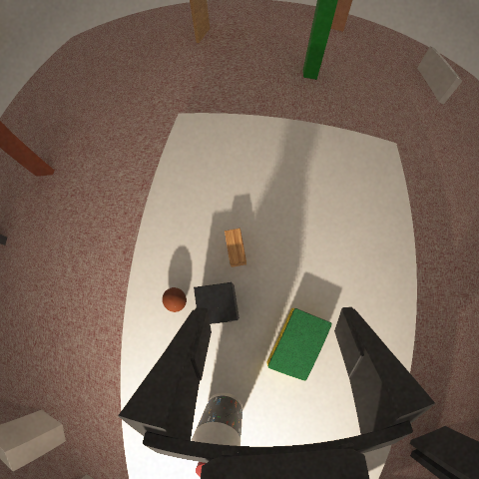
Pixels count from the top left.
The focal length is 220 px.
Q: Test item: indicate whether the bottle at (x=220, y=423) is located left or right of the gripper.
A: left
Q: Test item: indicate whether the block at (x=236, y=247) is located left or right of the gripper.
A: left
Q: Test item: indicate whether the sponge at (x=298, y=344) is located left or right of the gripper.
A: right
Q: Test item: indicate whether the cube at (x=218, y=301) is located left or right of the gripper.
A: left
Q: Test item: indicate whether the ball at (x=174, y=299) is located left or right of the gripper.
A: left
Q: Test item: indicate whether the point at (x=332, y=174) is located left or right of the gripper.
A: right
